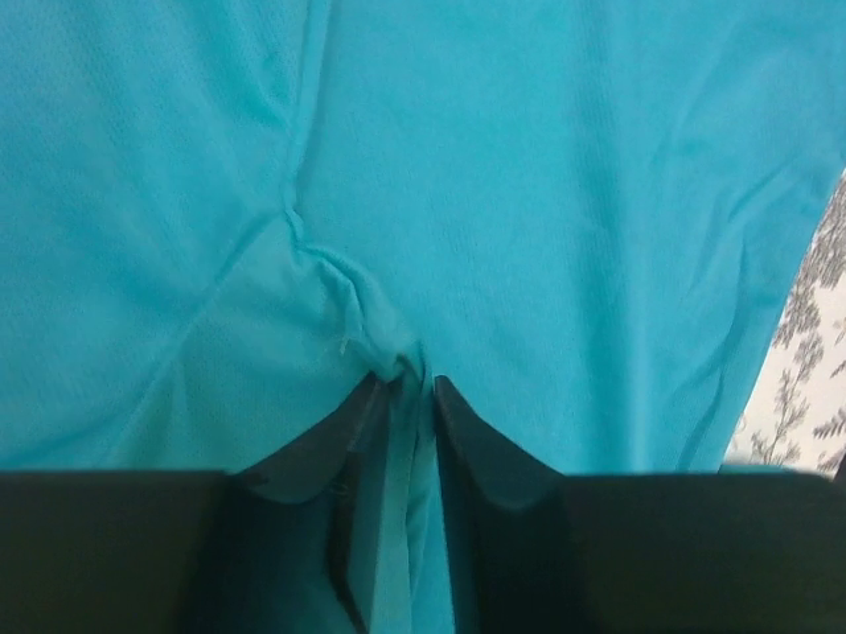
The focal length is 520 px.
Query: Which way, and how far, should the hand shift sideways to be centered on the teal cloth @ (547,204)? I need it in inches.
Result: 1.9 inches to the right
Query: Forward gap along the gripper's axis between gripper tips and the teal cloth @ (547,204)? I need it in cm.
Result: About 6.7 centimetres
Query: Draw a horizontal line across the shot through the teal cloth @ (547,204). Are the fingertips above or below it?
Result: Below
